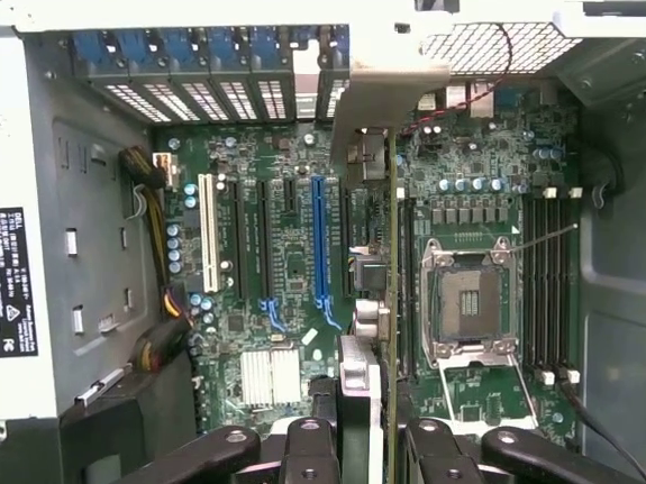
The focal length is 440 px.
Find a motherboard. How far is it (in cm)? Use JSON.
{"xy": [279, 243], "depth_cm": 33.8}
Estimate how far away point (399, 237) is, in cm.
34.1
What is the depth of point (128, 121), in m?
0.29
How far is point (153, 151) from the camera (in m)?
0.33
